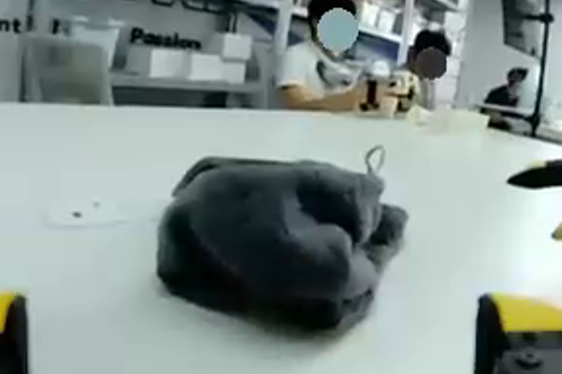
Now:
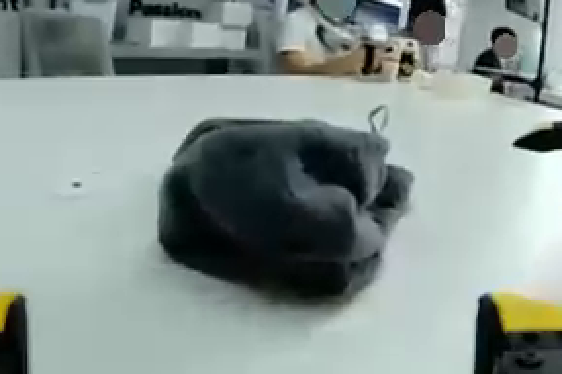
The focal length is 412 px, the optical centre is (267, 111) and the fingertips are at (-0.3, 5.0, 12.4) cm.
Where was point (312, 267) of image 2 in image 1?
[306, 303]
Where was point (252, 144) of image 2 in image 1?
[251, 184]
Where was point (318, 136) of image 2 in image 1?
[315, 177]
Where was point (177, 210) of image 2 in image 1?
[177, 246]
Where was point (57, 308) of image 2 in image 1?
[56, 334]
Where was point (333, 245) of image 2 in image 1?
[328, 283]
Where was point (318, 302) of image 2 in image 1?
[312, 336]
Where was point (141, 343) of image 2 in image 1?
[140, 372]
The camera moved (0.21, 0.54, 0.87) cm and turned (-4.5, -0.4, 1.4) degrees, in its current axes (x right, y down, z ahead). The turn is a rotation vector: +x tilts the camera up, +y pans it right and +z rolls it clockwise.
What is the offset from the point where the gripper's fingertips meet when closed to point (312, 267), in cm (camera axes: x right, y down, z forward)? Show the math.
In image 1: (306, 303)
Lens distortion: too large to triangulate
Depth by eye ≈ 25.5 cm
Right of the camera ≈ 2.9 cm
Down from the camera ≈ 10.2 cm
From the fingertips = (right, down, depth) - fingertips = (2.9, 10.2, 25.5) - (-0.3, 5.0, 12.4) = (3.2, 5.2, 13.1) cm
If I closed now, would that point be between the fingertips? no
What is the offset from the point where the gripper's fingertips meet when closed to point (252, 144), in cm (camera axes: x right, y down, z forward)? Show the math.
In image 1: (251, 184)
Lens distortion: small
With the camera's turn undone = (251, 184) rotated by (4.5, 0.4, -1.4) degrees = (255, 151)
Parallax in y = 151 - 144 = 7 px, too small to triangulate
Depth by eye ≈ 26.3 cm
Right of the camera = (x - centre x) * depth / focal length = (252 - 267) * 26.3 / 412 = -1.0 cm
Down from the camera = (y - centre y) * depth / focal length = (144 - 111) * 26.3 / 412 = 2.1 cm
From the fingertips = (right, down, depth) - fingertips = (-1.0, 2.1, 26.3) - (-0.3, 5.0, 12.4) = (-0.7, -2.9, 13.9) cm
If I closed now, would that point be between the fingertips? no
